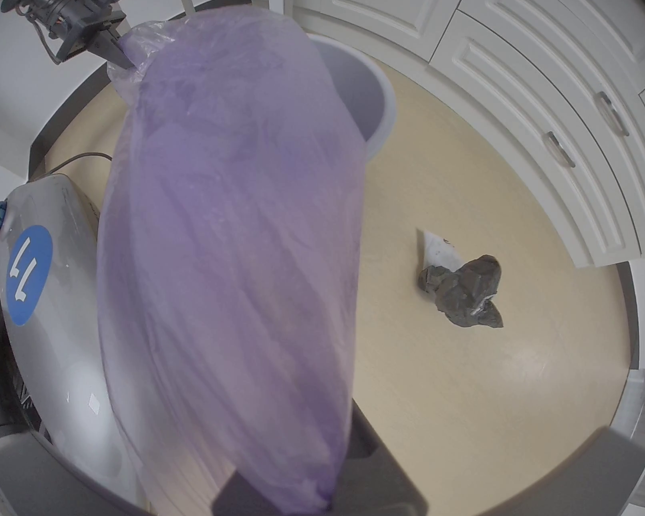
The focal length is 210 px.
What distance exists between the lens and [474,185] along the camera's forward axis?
42.7 centimetres

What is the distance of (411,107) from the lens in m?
0.461

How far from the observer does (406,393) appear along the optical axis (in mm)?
327

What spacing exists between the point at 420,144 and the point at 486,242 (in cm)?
27.2

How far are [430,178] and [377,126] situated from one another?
1.136ft

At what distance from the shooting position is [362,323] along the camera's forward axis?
1.137ft

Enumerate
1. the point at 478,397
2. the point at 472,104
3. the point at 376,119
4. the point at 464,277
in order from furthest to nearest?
the point at 472,104 → the point at 478,397 → the point at 464,277 → the point at 376,119

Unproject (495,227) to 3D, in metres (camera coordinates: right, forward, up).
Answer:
(0.410, 0.409, 0.076)

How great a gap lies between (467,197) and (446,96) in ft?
1.065

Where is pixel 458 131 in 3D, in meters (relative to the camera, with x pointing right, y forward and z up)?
(0.371, 0.461, 0.348)

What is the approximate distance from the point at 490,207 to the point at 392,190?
0.871 ft

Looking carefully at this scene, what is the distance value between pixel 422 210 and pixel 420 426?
0.432 meters

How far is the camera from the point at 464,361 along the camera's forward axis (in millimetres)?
346

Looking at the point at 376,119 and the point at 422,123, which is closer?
the point at 376,119

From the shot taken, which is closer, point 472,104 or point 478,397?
point 478,397

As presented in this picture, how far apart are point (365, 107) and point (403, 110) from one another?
1.315 ft

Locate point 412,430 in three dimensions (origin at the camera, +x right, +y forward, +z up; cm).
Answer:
(18.2, 31.2, -33.3)

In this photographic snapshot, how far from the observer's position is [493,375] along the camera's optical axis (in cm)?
34.3

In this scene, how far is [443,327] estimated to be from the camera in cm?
35.6

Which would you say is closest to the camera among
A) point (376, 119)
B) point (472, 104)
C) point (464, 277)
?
point (376, 119)

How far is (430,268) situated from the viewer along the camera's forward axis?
13.00 inches

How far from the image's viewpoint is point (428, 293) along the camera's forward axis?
0.350m
